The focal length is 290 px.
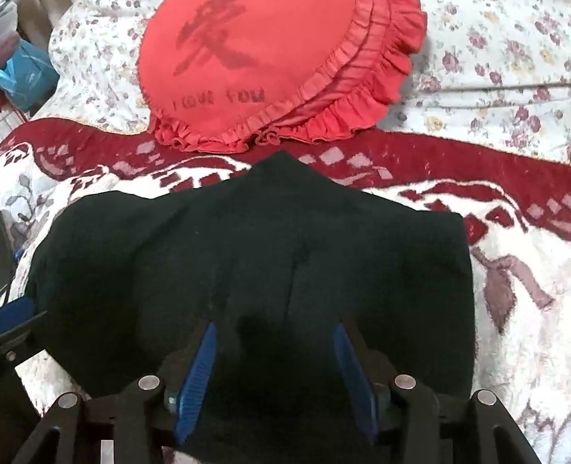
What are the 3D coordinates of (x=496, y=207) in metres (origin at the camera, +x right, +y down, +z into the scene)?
(0.176, -0.025, 0.193)

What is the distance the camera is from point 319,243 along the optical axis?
6.64 inches

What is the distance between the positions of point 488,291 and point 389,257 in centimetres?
8.0

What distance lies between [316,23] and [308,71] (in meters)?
0.06

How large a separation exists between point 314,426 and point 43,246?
0.30 metres

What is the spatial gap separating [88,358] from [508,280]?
304 mm

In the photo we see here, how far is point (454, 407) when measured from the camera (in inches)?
2.46

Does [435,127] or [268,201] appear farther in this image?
[435,127]

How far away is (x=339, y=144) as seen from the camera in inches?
11.34

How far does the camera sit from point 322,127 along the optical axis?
30.4cm

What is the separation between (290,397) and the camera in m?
0.12

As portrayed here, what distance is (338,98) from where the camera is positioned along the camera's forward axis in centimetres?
29.7

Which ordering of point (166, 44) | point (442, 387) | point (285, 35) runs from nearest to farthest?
point (442, 387) < point (285, 35) < point (166, 44)

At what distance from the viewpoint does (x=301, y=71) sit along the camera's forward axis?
0.28m

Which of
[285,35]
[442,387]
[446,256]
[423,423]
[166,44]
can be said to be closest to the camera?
[423,423]

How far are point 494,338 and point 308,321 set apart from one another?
120 mm

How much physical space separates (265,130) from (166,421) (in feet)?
1.00

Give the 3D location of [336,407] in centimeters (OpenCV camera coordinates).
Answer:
(2.5, 8.3, 11.6)

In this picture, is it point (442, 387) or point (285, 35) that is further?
point (285, 35)

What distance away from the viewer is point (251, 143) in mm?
322

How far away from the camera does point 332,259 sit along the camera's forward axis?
16.1 centimetres

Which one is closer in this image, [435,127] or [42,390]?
[42,390]

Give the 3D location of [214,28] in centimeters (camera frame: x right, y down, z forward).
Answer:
(-8.3, -25.3, 28.1)
